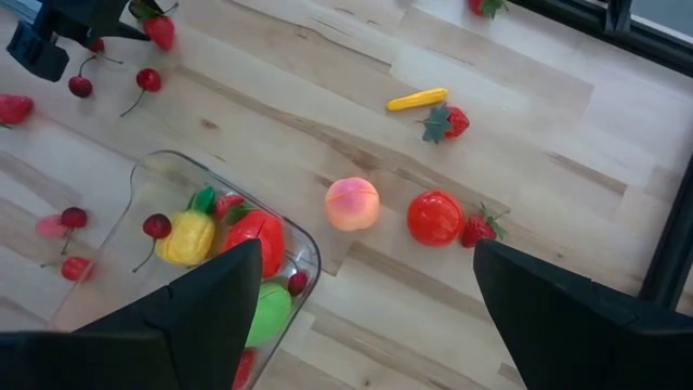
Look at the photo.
Question: A vertical line starts at the photo's centre and slides sideways. To cross the strawberry located at (482, 228) before reaching a side edge, which way should it slide, right or left?
Answer: right

Question: If a wiper moved leftward across the whole photo, which would it pass later, the red cherry located at (76, 265) or the red tomato located at (434, 212)?
Answer: the red cherry

Question: After a horizontal flip of the image, would the red cherry located at (76, 265) sit on the right side of the strawberry located at (482, 228)?
Answer: yes

